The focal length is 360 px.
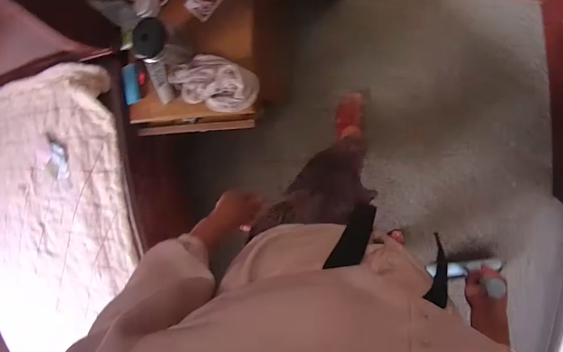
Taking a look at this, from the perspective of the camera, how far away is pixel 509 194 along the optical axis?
3.761 ft

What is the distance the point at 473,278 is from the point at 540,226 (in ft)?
2.906

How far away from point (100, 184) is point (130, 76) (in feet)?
1.126

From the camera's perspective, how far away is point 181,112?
0.920 m

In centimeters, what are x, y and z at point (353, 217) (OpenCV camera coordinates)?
(8.8, 5.2, 43.5)

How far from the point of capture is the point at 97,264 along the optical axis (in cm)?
111.0

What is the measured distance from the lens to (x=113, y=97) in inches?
37.29

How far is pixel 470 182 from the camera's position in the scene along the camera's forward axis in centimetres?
118.1

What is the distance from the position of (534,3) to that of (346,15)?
0.722 metres

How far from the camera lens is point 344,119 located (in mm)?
1229

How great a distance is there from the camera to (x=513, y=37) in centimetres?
101.3

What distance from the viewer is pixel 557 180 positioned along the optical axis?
1039mm

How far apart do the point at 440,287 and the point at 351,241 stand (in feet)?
0.379

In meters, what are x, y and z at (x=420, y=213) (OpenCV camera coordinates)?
(0.517, 0.146, 1.256)

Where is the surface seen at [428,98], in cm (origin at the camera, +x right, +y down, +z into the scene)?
(51.7, -27.7, 116.0)

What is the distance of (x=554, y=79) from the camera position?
3.164ft

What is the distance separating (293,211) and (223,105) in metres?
0.400
